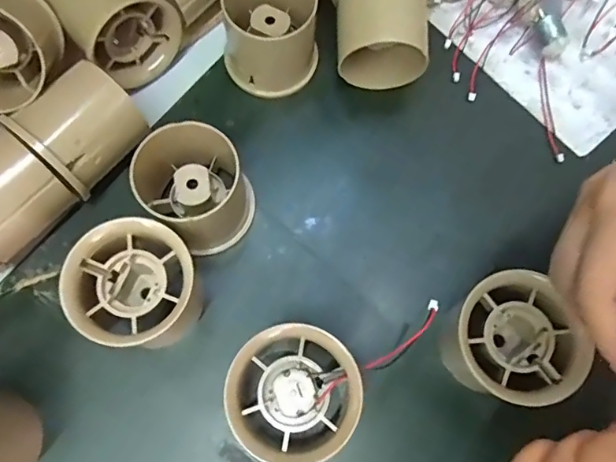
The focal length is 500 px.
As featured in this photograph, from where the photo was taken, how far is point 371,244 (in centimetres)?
31.1

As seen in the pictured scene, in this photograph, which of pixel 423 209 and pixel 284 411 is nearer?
pixel 284 411

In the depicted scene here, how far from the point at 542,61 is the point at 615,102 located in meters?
0.050

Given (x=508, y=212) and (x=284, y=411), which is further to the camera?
(x=508, y=212)

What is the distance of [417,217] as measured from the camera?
0.303 meters

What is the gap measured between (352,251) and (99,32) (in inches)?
7.33

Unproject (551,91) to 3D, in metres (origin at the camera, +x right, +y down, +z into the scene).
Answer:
(0.148, -0.085, 0.305)

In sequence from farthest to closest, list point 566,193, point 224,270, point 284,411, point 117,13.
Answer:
point 224,270, point 566,193, point 117,13, point 284,411

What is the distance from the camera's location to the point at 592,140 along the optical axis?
0.298m

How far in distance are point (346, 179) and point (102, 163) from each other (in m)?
0.139

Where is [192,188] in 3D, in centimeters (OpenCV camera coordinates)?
(-5.7, -2.1, 24.7)

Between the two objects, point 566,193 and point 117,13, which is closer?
point 117,13

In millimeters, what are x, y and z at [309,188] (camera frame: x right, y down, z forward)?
(1, -26, 311)

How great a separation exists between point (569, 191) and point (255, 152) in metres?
0.185

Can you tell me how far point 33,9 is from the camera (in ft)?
0.865

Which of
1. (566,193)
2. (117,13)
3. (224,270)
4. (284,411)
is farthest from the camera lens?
(224,270)

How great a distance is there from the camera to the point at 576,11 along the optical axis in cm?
32.8

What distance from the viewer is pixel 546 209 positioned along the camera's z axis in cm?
28.8

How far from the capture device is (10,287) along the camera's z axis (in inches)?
10.50

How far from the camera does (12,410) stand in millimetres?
245

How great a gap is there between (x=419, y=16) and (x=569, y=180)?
0.126 metres

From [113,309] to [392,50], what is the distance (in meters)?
0.189

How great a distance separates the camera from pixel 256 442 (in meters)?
0.203
